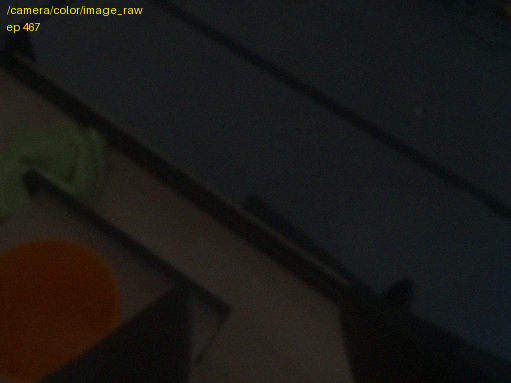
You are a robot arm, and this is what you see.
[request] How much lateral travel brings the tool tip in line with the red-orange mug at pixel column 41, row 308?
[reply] left: 14.6 cm
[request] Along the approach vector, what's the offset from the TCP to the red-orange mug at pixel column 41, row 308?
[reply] 16.6 cm
